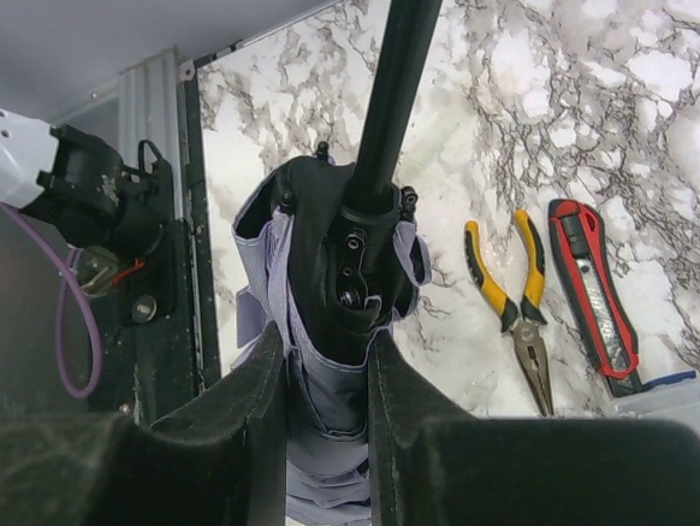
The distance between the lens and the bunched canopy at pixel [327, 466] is 0.133 m.
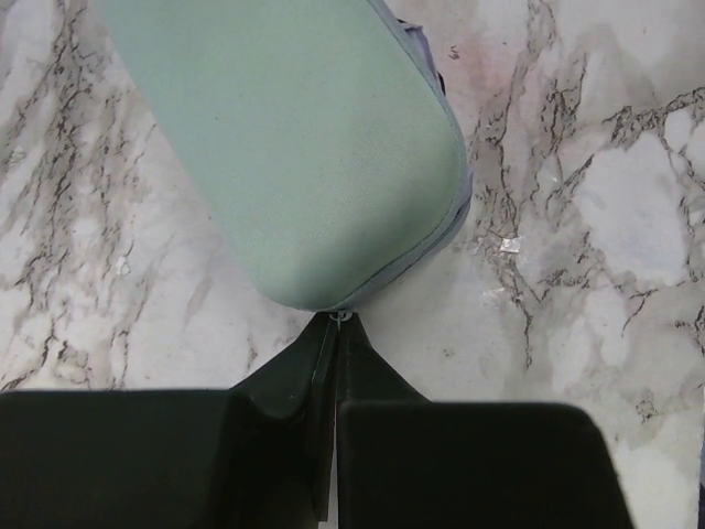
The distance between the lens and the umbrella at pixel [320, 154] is 0.100 m.
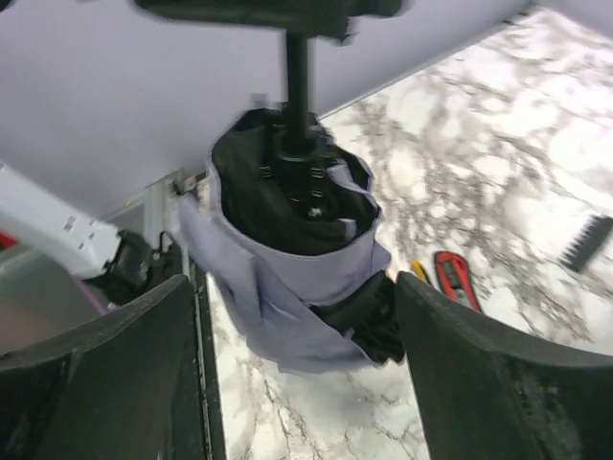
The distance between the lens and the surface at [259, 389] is 0.470 m.
